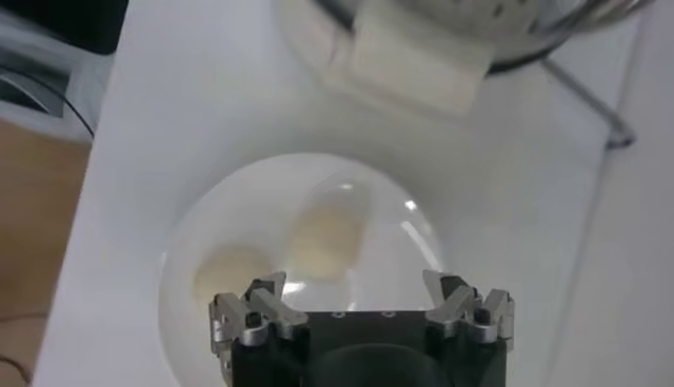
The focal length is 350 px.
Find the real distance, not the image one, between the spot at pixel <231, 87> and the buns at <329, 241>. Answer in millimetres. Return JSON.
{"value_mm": 196}
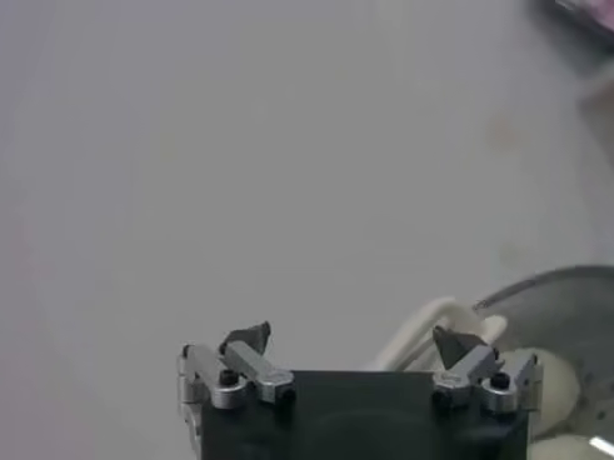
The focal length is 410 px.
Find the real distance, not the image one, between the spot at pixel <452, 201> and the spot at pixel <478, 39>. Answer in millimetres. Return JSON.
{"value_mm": 321}
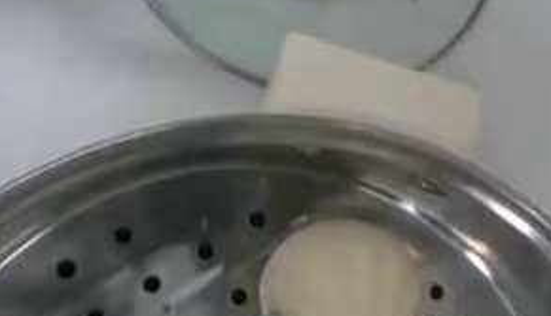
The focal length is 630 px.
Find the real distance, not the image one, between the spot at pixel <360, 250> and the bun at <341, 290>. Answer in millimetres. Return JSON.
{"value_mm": 17}
